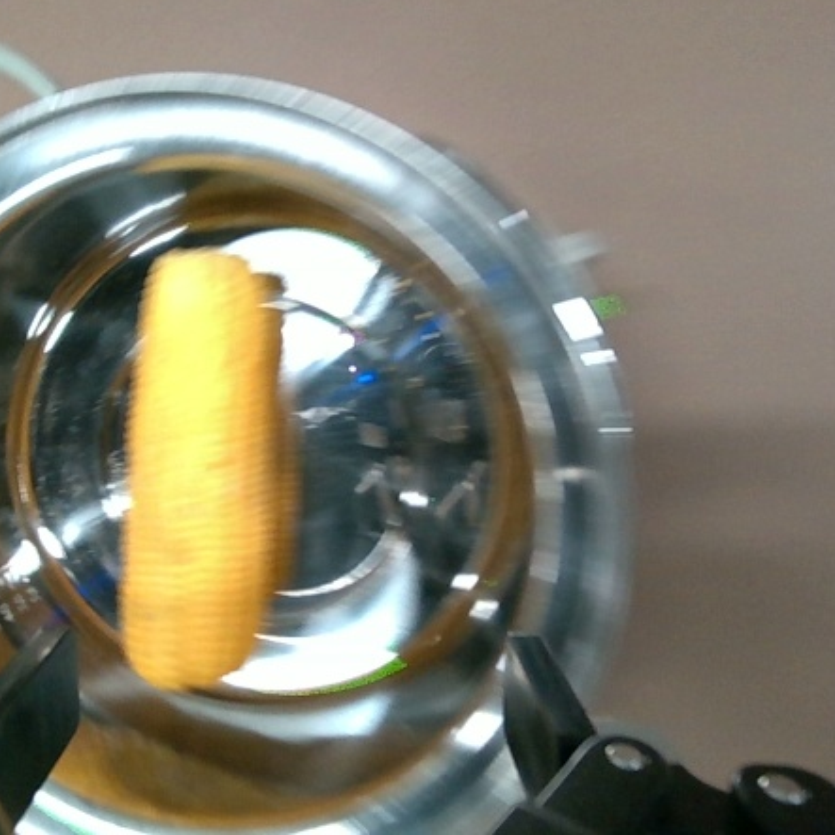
**Question:** Is the gripper to the left of the corn in the image?
**Answer:** no

**Question:** How far to go forward till I'm level with the corn? Measure in inches.
**Answer:** 2

**Question:** In this camera frame, is the corn above or below where the gripper is pointing, i.e. should it move up or down?
**Answer:** up

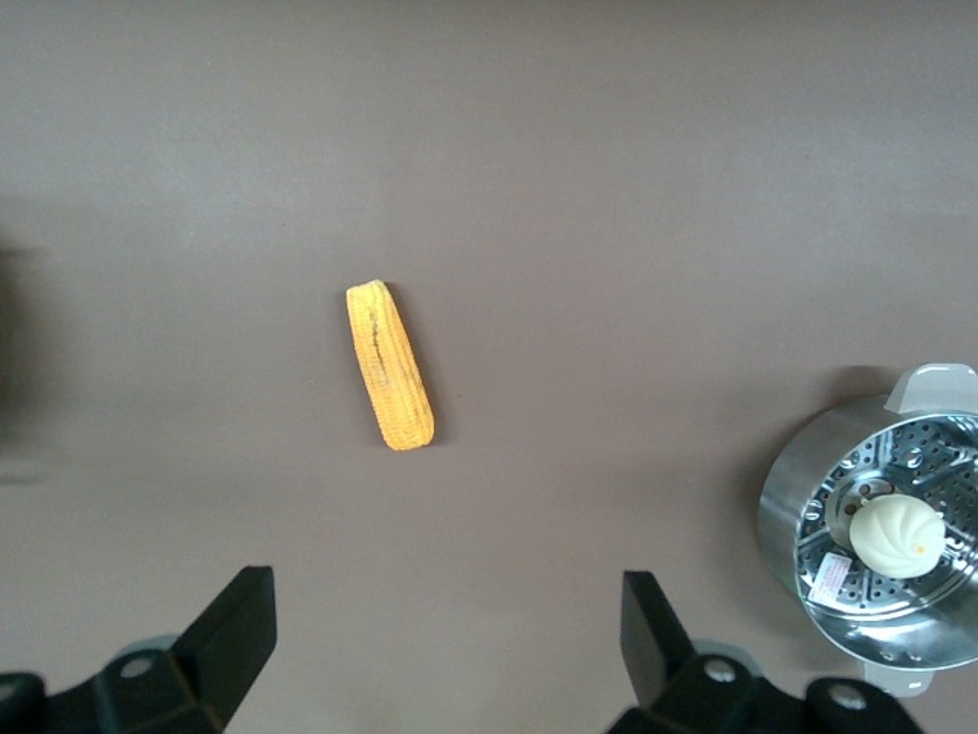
**Question:** Is the gripper to the left of the corn in the image?
**Answer:** no

**Question:** How far to go forward till I'm level with the corn? Measure in inches.
**Answer:** 14

**Question:** In this camera frame, is the corn above or below where the gripper is pointing, i.e. should it move up or down?
**Answer:** up

